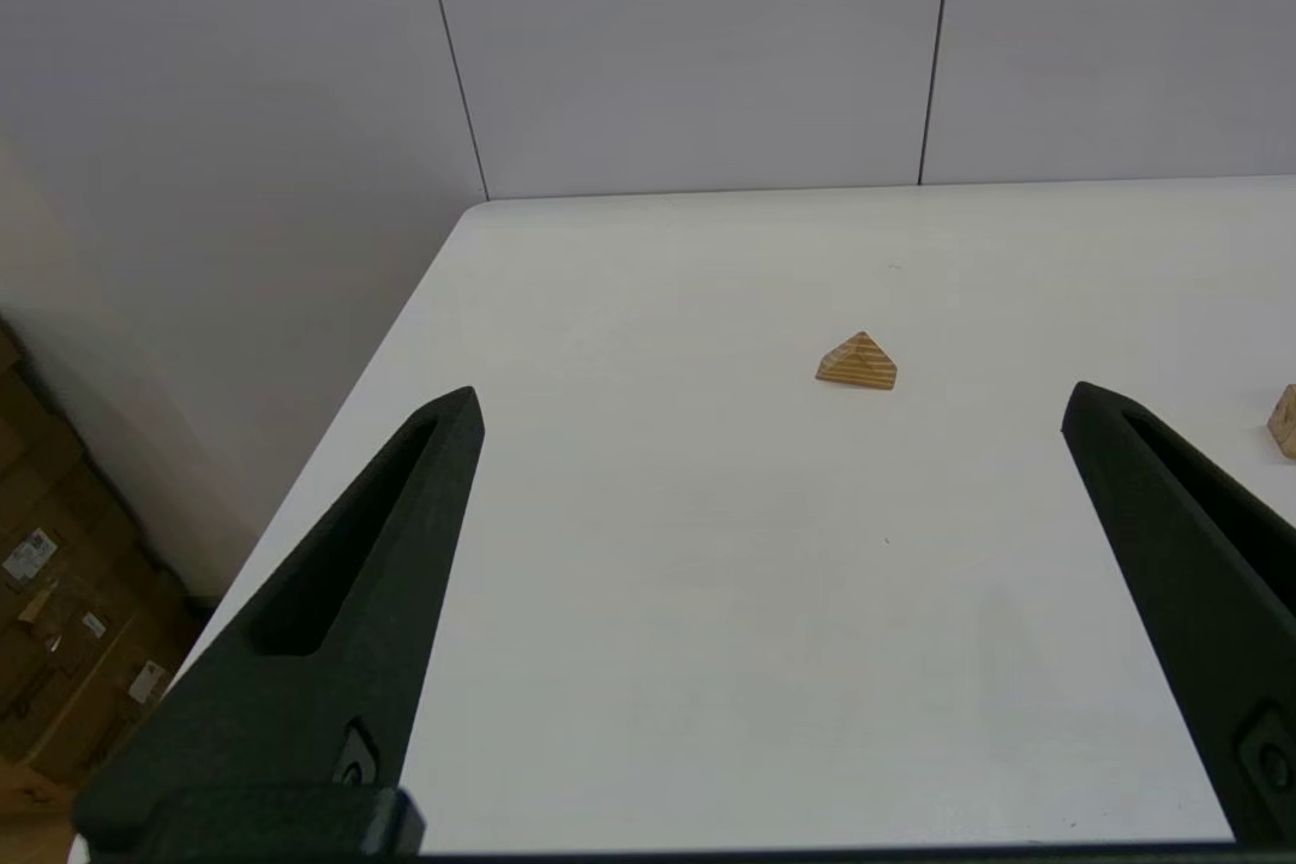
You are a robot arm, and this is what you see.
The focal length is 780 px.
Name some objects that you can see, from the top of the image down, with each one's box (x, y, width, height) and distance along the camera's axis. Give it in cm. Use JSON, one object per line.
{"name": "wooden triangle block", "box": [816, 331, 80, 59], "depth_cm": 48.1}
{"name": "brown cardboard box", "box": [26, 613, 155, 174], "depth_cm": 112.2}

